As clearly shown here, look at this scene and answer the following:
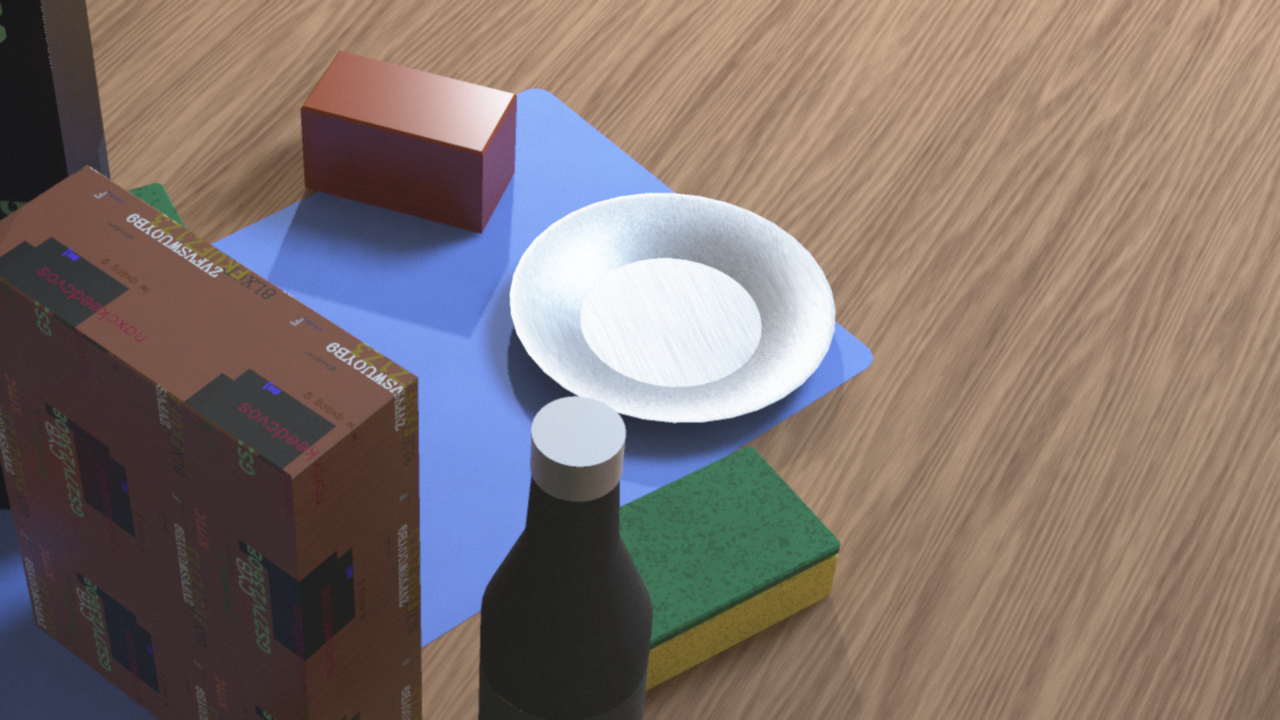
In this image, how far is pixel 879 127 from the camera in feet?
3.909

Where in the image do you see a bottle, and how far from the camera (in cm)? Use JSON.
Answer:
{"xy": [568, 584], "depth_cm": 74.4}

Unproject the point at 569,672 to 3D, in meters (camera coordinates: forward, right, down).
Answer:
(0.759, -0.024, 0.105)

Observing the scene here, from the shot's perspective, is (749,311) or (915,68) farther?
(915,68)

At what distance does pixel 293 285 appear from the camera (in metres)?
1.081

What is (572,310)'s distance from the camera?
1.072 metres

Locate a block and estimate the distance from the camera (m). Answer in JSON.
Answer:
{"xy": [409, 141], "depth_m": 1.084}

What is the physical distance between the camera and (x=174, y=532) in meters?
0.794

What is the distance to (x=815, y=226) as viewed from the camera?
1134 mm

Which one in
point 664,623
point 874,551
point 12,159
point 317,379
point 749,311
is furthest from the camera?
point 749,311

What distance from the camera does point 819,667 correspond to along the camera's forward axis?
3.093ft

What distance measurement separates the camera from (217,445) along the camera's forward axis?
735 mm

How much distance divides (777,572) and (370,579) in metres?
0.205

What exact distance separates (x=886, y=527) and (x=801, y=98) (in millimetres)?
298

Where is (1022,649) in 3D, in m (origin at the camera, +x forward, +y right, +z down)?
(0.956, 0.163, 0.123)

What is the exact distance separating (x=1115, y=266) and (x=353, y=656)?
0.489m

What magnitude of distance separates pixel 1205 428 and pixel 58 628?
526mm

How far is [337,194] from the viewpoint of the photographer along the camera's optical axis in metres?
1.124

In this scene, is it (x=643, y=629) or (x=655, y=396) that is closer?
(x=643, y=629)
